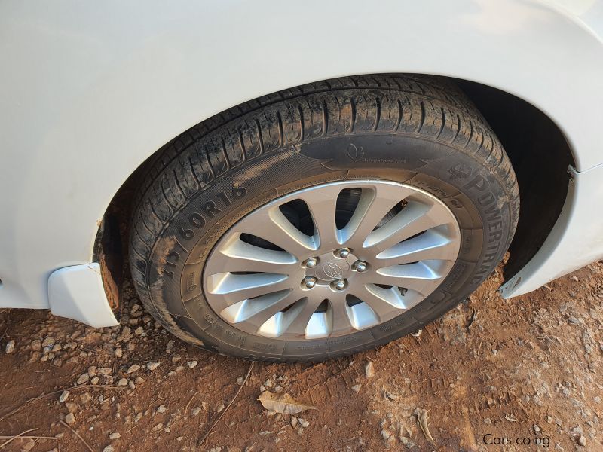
Query: What is the depth value of the wheel arch?
Result: From the lens, the wheel arch is about 120.7 cm away.
Query: Okay, and how long is the car wheel?
Result: Based on the photo, the length of the car wheel is estimated at 61.0 cm.
Query: I'm curious how long the wheel arch is.
Result: Along its longest axis, the wheel arch measures 80.3 cm.
Query: What's larger, the wheel rim or the wheel spoke @ <405, 225>?
Result: Physically, out of the wheel spoke @ <405, 225> and the wheel rim, the larger is the wheel rim.
Query: Jaw opening for the wheel spoke @ <405, 225>?
Result: The estimated width of the wheel spoke @ <405, 225> is 4.3 cm.
Query: Can you see whether the car wheel or the twig @ <227, 406> is farther from the camera?
Result: Between the car wheel and the twig @ <227, 406>, the more distant from the lens is the twig.
